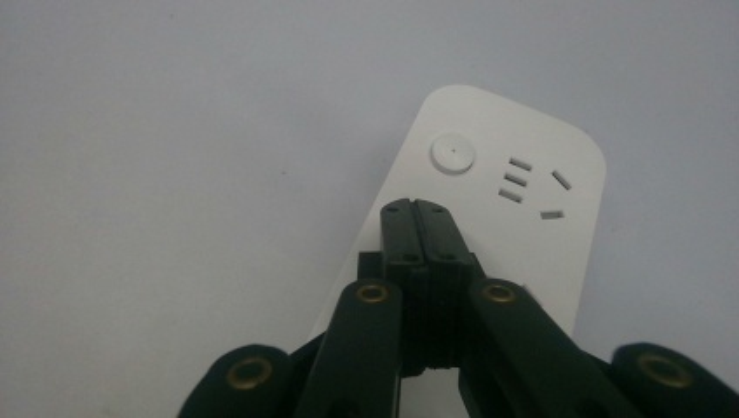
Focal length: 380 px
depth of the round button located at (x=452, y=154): 12 centimeters
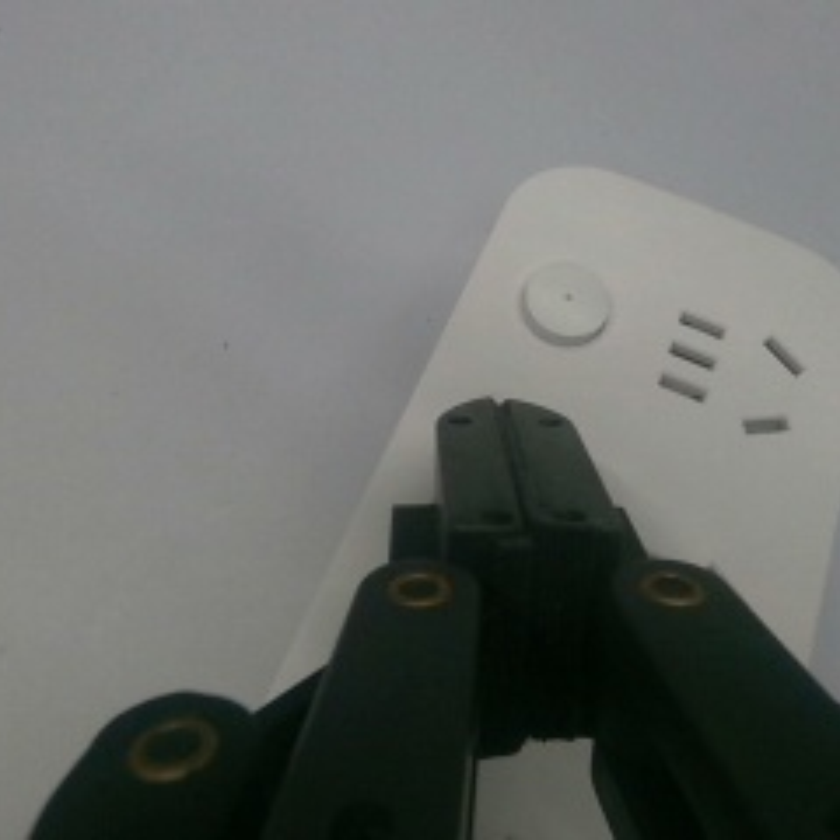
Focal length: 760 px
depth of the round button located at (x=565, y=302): 12 centimeters
